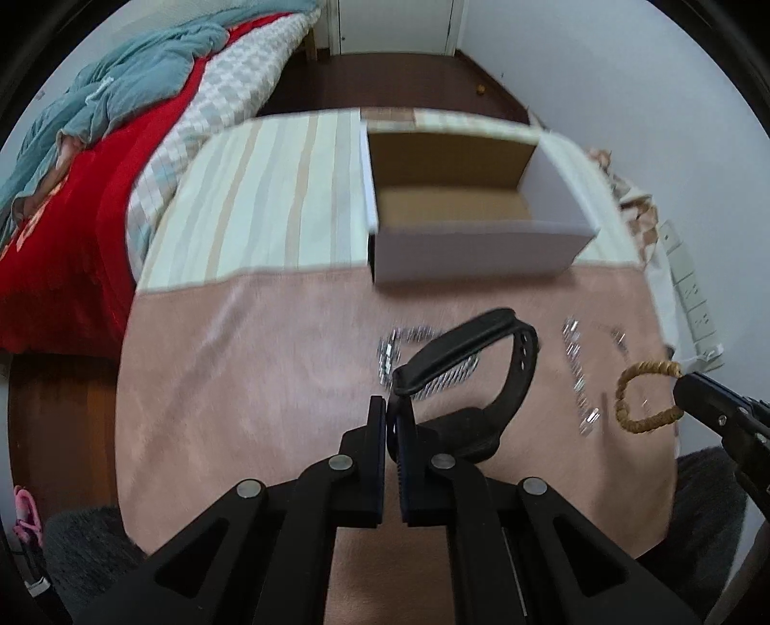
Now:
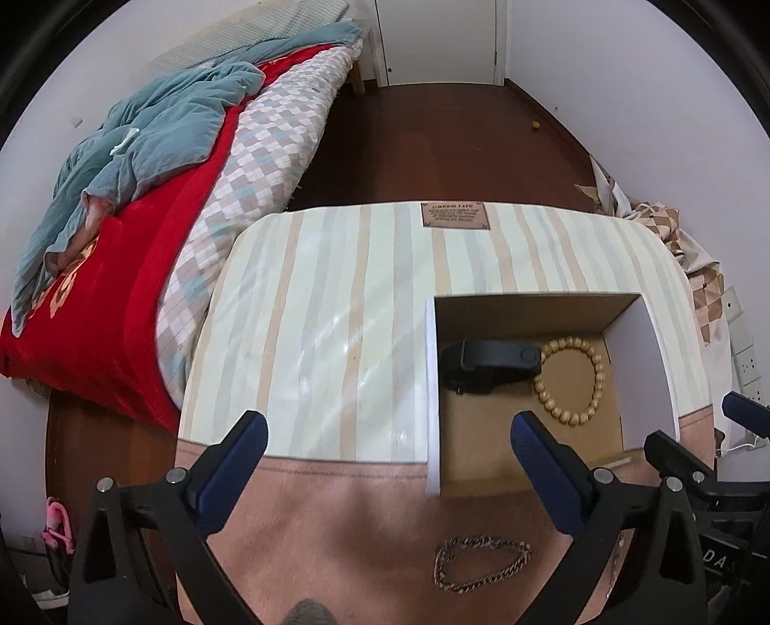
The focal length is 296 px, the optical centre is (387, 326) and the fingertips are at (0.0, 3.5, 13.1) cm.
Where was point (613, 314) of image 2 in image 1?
[520, 165]
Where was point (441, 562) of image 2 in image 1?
[386, 358]
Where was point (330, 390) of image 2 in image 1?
[279, 216]
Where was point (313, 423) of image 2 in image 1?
[262, 243]
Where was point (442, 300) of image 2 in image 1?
[374, 136]
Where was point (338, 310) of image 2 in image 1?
[288, 169]
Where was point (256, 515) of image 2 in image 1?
[202, 334]
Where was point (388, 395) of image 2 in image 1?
[328, 212]
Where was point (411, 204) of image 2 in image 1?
[352, 109]
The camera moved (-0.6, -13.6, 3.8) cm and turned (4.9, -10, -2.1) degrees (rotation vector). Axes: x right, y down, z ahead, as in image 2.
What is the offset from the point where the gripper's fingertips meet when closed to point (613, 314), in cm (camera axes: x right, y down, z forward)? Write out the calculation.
Match in image 1: (520, 165)
Lens distortion: too large to triangulate
Depth by eye ≈ 19.7 cm
Right of the camera ≈ 19.2 cm
Down from the camera ≈ -1.0 cm
From the fingertips = (right, down, depth) − fingertips = (19.2, -1.0, 19.7) − (0.0, 3.5, 13.1) = (19.2, -4.5, 6.6) cm
Between the fingers? no
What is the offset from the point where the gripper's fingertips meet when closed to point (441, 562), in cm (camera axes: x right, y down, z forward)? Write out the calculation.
Match in image 1: (386, 358)
Lens distortion: too large to triangulate
Depth by eye ≈ 16.7 cm
Right of the camera ≈ 4.1 cm
Down from the camera ≈ 17.8 cm
From the fingertips = (right, down, depth) − fingertips = (4.1, 17.8, 16.7) − (0.0, 3.5, 13.1) = (4.1, 14.3, 3.6) cm
Between the fingers? no
